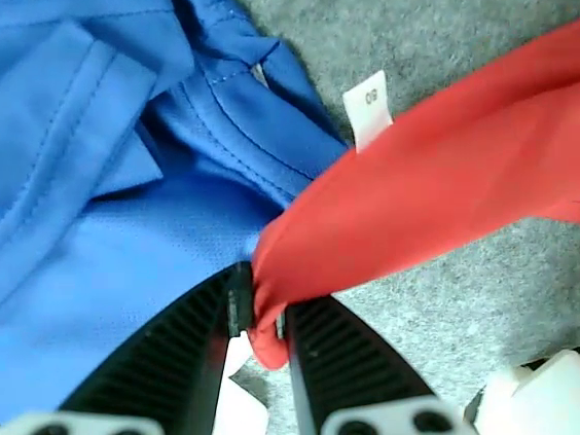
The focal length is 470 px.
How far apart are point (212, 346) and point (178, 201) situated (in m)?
0.055

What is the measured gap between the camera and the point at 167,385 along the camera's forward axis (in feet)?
0.288

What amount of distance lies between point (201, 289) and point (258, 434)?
0.150 meters

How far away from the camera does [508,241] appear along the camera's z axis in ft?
0.691

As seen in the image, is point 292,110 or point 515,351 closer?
point 292,110

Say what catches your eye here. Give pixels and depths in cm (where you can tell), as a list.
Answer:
- blue shirt (74,166): 12.7 cm
- white tag (368,107)
- red shirt (443,196)

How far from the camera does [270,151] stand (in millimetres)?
154

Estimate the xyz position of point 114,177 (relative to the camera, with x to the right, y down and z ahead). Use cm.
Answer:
(-5.1, -1.2, 13.4)

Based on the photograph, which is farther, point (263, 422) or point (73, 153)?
point (263, 422)

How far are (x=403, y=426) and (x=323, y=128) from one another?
0.370 feet

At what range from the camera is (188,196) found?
14.4cm

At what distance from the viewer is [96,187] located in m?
0.133

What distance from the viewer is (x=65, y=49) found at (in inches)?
4.79

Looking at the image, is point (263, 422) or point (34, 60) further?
point (263, 422)

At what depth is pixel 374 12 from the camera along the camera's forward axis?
16.2 cm

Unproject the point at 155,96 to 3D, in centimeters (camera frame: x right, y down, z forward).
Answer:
(-4.2, -3.8, 14.4)

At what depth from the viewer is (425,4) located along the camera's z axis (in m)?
0.163

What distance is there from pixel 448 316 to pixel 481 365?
1.61 inches
